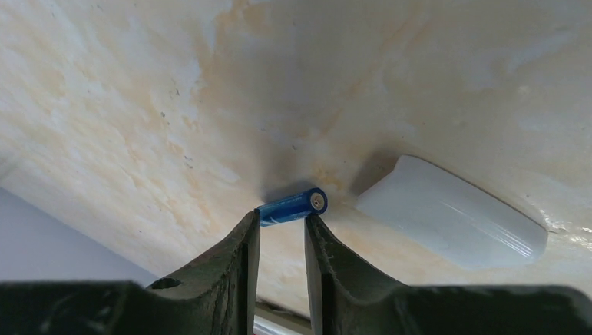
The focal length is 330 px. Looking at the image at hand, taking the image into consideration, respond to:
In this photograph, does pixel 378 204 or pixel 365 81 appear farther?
pixel 378 204

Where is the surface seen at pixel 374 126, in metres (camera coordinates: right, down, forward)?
(0.022, -0.011, 0.092)

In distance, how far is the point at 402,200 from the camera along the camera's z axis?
10.4 cm

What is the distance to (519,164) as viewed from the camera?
82 mm

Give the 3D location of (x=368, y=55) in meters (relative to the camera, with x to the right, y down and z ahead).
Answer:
(0.017, -0.026, 0.077)

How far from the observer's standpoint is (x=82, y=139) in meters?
0.206

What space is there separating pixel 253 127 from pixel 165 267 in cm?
42.3

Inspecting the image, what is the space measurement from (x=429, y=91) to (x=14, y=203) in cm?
82.3

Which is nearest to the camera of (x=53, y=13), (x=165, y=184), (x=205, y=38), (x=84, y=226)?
(x=205, y=38)

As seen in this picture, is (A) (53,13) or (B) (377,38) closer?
(B) (377,38)

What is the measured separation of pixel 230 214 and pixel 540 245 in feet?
0.481

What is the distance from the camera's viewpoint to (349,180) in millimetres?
117

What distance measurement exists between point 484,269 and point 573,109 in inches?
2.99

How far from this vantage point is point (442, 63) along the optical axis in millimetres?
70

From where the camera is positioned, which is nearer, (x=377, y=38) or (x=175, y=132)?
(x=377, y=38)

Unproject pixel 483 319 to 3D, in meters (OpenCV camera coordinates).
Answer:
(0.018, 0.015, 0.032)

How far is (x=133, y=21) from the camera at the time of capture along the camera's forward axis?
10.2 cm

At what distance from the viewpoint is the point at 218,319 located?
0.200ft

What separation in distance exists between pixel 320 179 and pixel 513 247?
63 millimetres

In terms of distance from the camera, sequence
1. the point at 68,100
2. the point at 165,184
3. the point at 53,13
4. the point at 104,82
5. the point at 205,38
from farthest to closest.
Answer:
the point at 165,184 > the point at 68,100 > the point at 104,82 > the point at 53,13 > the point at 205,38

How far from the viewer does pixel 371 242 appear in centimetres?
14.5

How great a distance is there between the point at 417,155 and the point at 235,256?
58mm

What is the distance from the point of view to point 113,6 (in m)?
0.101
